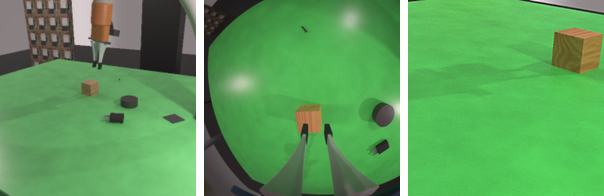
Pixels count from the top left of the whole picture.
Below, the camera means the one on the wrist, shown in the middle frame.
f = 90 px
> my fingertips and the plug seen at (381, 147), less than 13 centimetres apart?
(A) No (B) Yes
(A) No
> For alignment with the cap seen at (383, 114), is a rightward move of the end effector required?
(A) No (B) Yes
(B) Yes
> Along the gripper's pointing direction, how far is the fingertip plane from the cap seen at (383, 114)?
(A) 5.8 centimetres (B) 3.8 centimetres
(A) 5.8 centimetres
